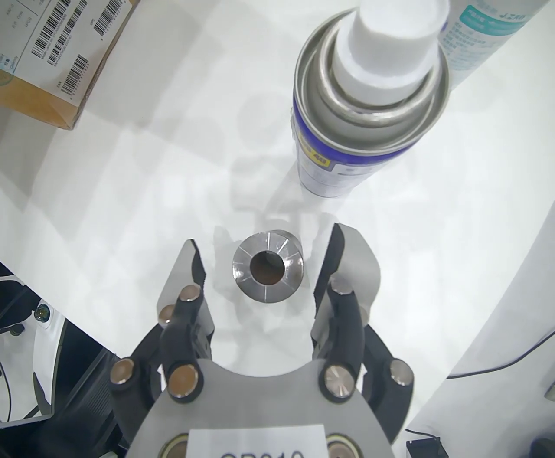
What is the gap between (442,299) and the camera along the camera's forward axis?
0.139 m

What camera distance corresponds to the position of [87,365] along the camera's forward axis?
57.0 cm

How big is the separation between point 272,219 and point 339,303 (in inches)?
3.55

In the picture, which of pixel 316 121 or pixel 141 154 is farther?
pixel 141 154

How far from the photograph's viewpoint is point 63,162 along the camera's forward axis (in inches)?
7.37

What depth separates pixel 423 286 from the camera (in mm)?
141

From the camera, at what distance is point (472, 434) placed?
2.144ft

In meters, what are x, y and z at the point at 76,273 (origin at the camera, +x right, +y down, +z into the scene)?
(-0.185, 0.044, 0.192)

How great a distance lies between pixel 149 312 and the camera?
0.180m

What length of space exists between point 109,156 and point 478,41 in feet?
0.816

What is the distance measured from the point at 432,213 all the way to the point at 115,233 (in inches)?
9.85

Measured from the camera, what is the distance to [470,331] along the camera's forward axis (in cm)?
13.6

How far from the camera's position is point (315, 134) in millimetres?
62

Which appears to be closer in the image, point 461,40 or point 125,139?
point 461,40

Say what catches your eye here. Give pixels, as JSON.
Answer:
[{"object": "upright metal cylinder", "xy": [267, 277]}]

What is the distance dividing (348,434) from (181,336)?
56 millimetres

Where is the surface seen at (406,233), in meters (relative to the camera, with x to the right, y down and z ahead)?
(0.091, 0.005, 0.142)

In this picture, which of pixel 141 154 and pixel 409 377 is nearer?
pixel 409 377
